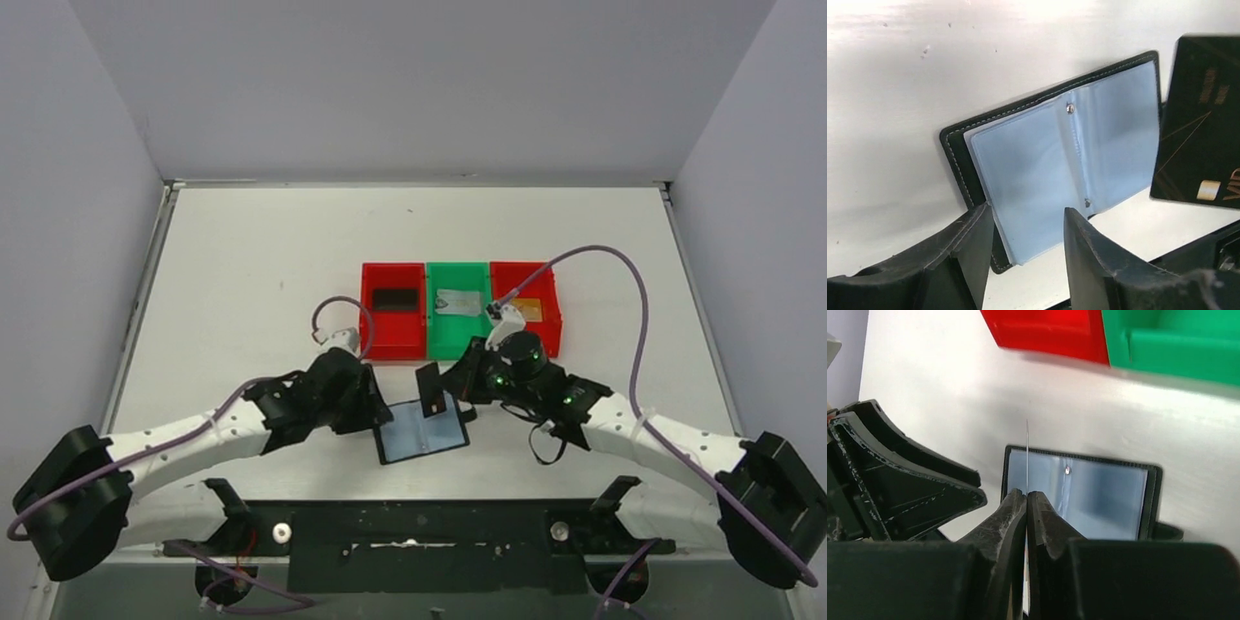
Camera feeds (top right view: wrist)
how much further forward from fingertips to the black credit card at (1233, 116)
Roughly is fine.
2cm

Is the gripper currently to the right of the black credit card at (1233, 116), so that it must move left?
no

